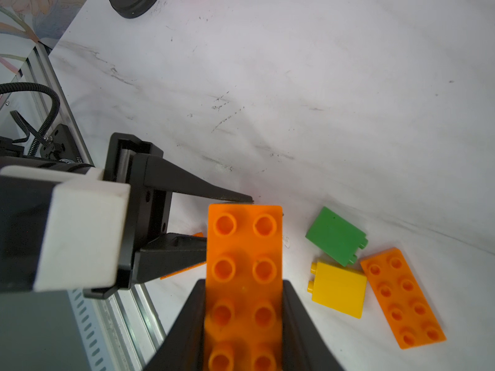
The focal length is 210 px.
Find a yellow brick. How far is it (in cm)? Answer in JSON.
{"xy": [337, 287], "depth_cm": 17.2}
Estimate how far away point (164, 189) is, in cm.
13.5
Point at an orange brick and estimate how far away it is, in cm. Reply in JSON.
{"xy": [244, 253], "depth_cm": 8.2}
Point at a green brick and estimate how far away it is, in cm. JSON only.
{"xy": [333, 233], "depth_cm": 17.8}
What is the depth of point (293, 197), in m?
0.21
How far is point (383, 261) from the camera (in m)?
0.17
